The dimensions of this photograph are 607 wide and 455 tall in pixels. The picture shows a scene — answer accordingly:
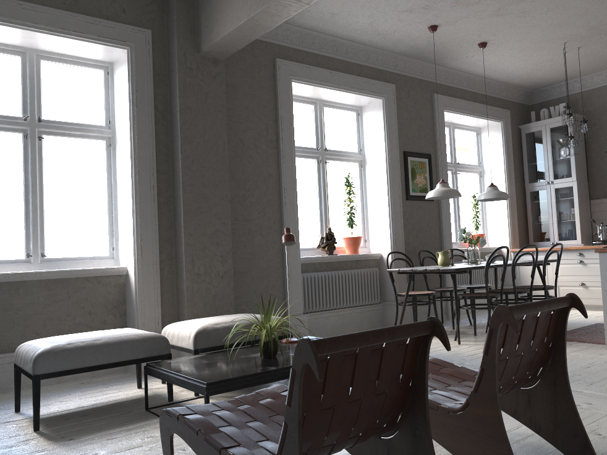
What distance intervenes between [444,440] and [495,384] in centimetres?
35

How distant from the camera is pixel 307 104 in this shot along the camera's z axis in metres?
6.44

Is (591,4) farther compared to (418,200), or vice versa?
(418,200)

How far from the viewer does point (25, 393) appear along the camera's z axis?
4161 millimetres

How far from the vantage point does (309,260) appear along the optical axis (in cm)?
600

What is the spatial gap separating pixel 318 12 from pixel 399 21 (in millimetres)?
890

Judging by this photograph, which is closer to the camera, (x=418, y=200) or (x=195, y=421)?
(x=195, y=421)

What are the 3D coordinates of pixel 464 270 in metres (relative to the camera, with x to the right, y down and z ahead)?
(1.55, 0.42, 5.22)

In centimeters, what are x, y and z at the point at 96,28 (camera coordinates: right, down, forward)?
(-171, -165, 460)

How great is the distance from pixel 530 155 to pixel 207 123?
5.42 m

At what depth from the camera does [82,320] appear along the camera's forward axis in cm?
461

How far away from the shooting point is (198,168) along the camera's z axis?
4873 millimetres

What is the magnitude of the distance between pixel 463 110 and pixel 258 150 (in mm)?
3480

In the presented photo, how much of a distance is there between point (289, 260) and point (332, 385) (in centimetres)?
409

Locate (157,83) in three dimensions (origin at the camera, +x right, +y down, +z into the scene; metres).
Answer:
(-1.29, -1.28, 4.91)

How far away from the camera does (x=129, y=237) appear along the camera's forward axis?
15.6 ft

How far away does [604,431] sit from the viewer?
2.60 meters

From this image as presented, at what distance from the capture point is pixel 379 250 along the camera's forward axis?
21.9 feet

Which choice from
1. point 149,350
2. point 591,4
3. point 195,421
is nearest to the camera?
point 195,421

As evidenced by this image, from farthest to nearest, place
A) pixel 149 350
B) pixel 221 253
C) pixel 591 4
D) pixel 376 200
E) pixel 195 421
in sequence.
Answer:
1. pixel 376 200
2. pixel 591 4
3. pixel 221 253
4. pixel 149 350
5. pixel 195 421

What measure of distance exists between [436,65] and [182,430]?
6.19 m

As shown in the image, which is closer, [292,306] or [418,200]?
[292,306]

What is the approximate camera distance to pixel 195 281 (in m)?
4.78
